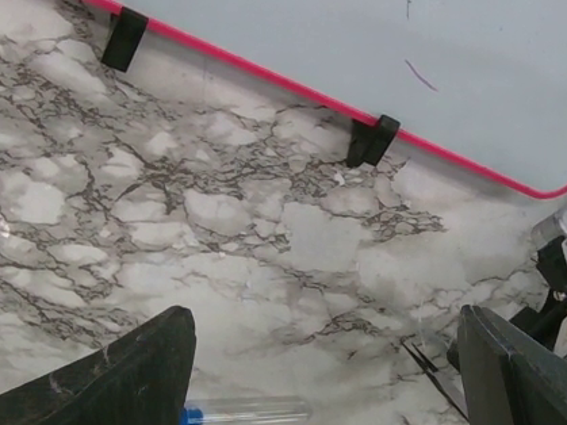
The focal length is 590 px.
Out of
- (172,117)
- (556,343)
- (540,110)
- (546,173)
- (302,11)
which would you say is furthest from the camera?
(546,173)

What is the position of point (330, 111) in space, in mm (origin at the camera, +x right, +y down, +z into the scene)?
(31, -64, 379)

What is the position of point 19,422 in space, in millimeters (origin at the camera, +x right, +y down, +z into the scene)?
(-34, 27, 79)

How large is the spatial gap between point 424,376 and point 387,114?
179 mm

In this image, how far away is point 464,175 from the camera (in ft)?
1.379

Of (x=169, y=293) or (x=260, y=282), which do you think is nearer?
(x=169, y=293)

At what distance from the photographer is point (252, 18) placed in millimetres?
312

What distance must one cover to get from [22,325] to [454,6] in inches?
10.83

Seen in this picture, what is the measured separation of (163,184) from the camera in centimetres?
33.2

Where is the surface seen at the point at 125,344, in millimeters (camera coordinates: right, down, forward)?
(-30, 26, 117)

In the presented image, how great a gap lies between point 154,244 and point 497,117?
0.220m

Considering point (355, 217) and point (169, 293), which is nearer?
point (169, 293)

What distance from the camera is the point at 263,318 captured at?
34.7cm

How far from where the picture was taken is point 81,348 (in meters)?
0.306

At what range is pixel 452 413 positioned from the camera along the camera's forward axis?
39.6cm

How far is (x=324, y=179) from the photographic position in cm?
37.3

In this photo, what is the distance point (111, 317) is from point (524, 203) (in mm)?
312

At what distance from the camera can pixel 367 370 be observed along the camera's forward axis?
37.1cm

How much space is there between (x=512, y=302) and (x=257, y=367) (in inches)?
8.22

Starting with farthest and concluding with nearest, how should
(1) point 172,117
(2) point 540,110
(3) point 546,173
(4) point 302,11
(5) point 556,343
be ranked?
(3) point 546,173 > (2) point 540,110 > (1) point 172,117 > (4) point 302,11 > (5) point 556,343

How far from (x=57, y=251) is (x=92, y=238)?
0.017m

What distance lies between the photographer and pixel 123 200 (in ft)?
1.058

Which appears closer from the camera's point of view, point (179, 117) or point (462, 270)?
point (179, 117)
